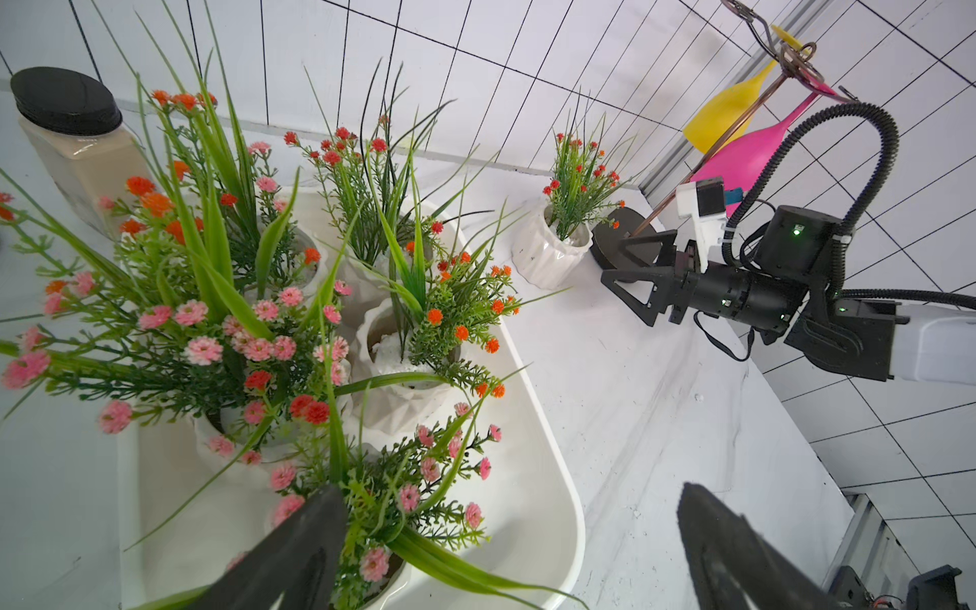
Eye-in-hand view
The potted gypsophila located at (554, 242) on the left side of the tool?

No

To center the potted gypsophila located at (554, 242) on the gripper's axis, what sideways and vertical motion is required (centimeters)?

Right 6.4cm; down 3.9cm

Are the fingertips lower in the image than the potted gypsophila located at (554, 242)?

Yes

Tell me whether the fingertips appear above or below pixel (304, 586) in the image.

Above

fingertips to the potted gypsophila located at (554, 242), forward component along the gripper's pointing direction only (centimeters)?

Roughly 35.0cm

